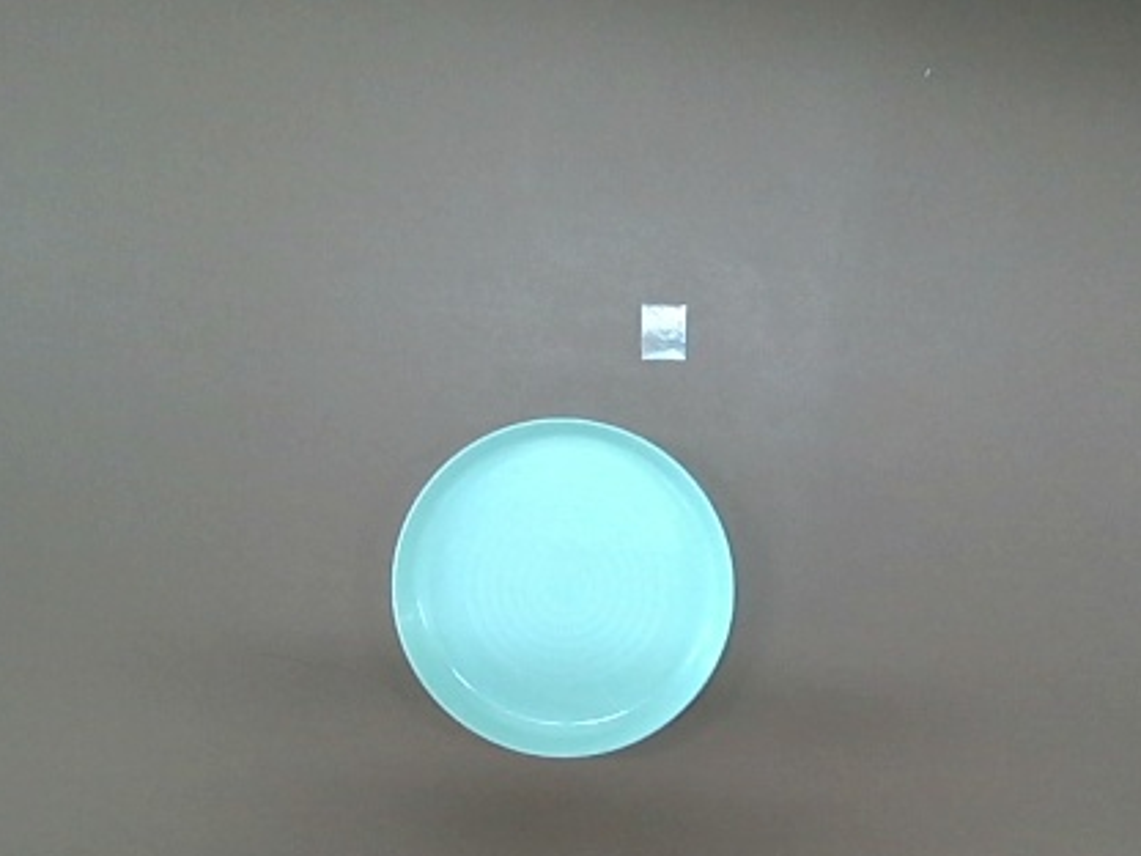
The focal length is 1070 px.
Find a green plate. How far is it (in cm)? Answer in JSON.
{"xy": [566, 561], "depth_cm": 58.6}
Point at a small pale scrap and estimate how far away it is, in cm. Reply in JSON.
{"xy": [662, 319], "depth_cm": 57.3}
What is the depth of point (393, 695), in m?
0.60
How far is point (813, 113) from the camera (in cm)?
56.1
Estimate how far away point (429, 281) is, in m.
0.57
